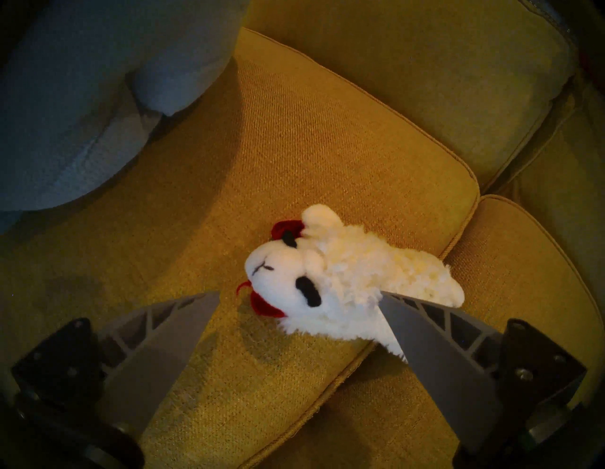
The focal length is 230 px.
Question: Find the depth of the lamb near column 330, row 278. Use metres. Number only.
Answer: 0.104

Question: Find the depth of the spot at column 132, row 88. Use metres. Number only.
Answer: 0.125

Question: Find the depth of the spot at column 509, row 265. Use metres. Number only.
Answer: 0.192

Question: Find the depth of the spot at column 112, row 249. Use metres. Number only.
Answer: 0.155

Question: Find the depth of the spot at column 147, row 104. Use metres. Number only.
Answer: 0.145

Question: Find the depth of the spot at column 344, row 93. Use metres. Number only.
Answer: 0.277

